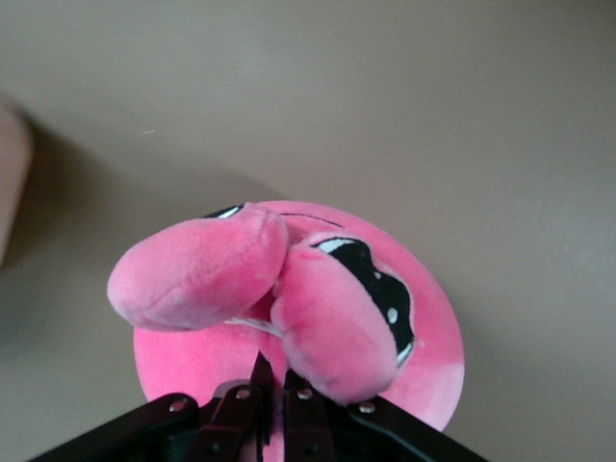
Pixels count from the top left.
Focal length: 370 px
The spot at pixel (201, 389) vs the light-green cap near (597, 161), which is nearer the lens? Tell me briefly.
This photo doesn't show any light-green cap.
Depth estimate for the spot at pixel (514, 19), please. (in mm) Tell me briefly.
About 298 mm.
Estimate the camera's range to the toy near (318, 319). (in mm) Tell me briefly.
Maybe 111 mm.
